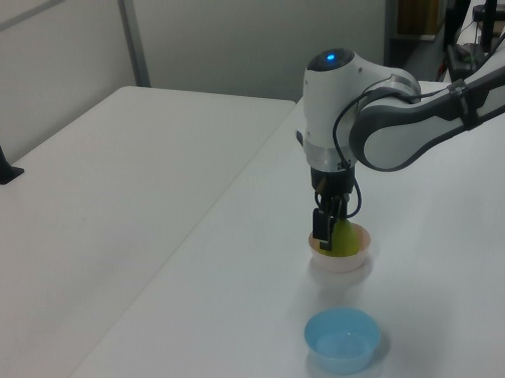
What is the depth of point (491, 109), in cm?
79.3
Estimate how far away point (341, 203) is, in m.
1.038
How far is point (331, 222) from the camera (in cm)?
104.2
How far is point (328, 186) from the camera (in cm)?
99.7
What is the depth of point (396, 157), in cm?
83.0
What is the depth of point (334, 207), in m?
1.033
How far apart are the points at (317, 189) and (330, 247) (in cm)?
11.5
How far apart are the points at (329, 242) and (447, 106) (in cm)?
35.0
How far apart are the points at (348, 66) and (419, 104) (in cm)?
12.2
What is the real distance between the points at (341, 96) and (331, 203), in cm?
20.1
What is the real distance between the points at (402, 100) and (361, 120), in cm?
6.5
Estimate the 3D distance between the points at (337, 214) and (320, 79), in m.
0.254
